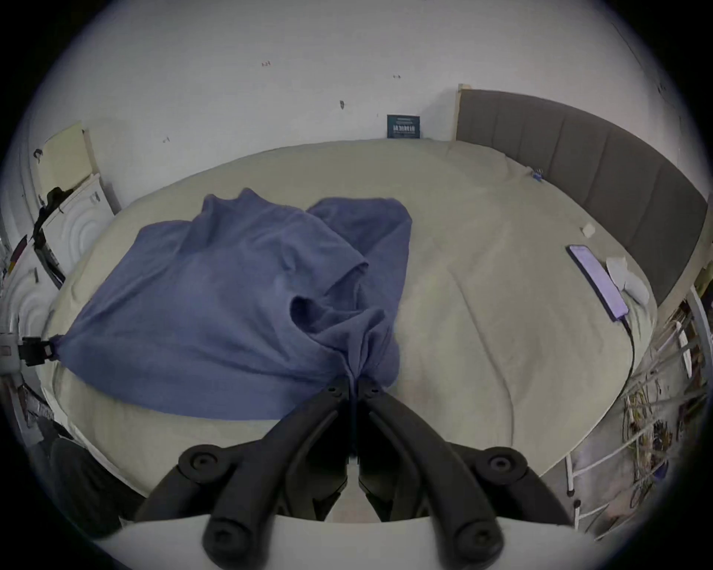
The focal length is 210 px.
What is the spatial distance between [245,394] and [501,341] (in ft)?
0.73

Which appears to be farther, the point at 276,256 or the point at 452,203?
the point at 452,203

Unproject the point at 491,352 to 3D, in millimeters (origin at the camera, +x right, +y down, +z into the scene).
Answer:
(118, 59, 155)

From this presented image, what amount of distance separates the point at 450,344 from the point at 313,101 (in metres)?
1.12

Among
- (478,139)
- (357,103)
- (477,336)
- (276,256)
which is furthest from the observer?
(357,103)

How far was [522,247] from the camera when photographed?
24.2 centimetres

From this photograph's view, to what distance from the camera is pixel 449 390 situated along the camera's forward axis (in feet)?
0.46

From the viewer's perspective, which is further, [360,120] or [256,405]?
[360,120]

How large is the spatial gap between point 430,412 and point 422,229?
0.22m

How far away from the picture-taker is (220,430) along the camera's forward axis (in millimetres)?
116

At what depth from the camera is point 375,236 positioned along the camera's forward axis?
0.23 m

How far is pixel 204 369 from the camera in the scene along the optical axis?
0.14m

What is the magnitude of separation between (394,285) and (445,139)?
3.870 feet

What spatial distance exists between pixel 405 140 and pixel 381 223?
2.709ft

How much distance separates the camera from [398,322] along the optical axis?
181 mm

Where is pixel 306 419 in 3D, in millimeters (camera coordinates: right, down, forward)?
(-19, 50, 68)

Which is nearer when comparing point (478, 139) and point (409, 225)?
point (409, 225)

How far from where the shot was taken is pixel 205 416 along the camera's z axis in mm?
118

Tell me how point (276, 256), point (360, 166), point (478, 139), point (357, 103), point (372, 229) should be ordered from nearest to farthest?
1. point (276, 256)
2. point (372, 229)
3. point (360, 166)
4. point (478, 139)
5. point (357, 103)

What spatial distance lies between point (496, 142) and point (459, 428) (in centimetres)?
91.7

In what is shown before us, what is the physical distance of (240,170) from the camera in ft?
1.92

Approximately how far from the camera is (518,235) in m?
0.26

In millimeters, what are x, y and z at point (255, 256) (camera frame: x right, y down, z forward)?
(-109, -31, 209)
